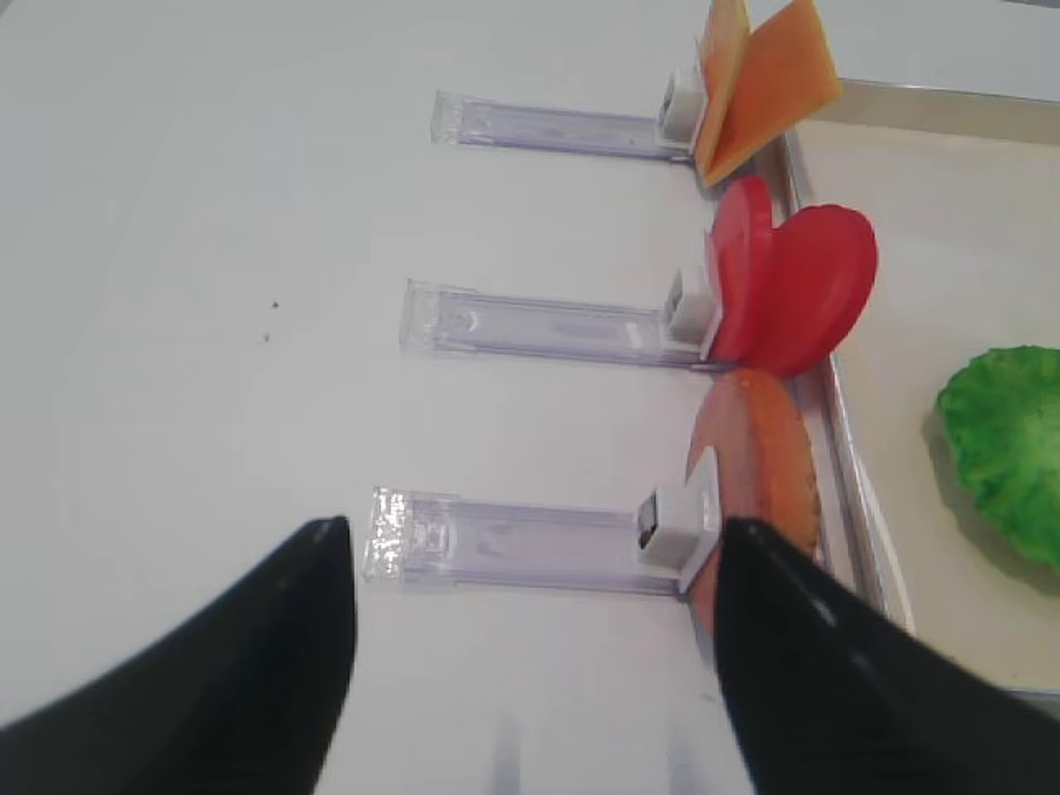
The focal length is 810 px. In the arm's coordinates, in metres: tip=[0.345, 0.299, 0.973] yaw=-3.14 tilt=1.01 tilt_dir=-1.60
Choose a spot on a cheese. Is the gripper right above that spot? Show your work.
Cheese: at (759, 75)
Going straight down, the gripper lands at: (503, 784)
Gap right in the image ≈ 0.135 m
Gap up in the image ≈ 0.341 m
Image right, in the arm's axes = (cos(yaw), sin(yaw)) = (cos(-3.14), sin(-3.14)) = (-1.000, -0.002)
Image up, in the arm's axes = (-sin(yaw), cos(yaw)) = (0.002, -1.000)
Move = gap right · image right + gap up · image up = 0.135 · (-1.000, -0.002) + 0.341 · (0.002, -1.000) = (-0.134, -0.341) m
Target = tip + move = (0.345, 0.299) + (-0.134, -0.341) = (0.211, -0.042) m
Length of the move = √((-0.134)² + (-0.341)²) = 0.366 m
Lined up (within 0.02 m)? 0.366 ≥ 0.02, so no
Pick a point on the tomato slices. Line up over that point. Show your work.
Tomato slices: at (794, 290)
Going straight down, the gripper lands at: (503, 784)
Gap right in the image ≈ 0.121 m
Gap up in the image ≈ 0.182 m
Image right, in the arm's axes = (cos(yaw), sin(yaw)) = (cos(-3.14), sin(-3.14)) = (-1.000, -0.002)
Image up, in the arm's axes = (-sin(yaw), cos(yaw)) = (0.002, -1.000)
Move = gap right · image right + gap up · image up = 0.121 · (-1.000, -0.002) + 0.182 · (0.002, -1.000) = (-0.121, -0.182) m
Target = tip + move = (0.345, 0.299) + (-0.121, -0.182) = (0.224, 0.117) m
Length of the move = √((-0.121)² + (-0.182)²) = 0.219 m
Lined up already (within 0.02 m)? 0.219 ≥ 0.02, so no
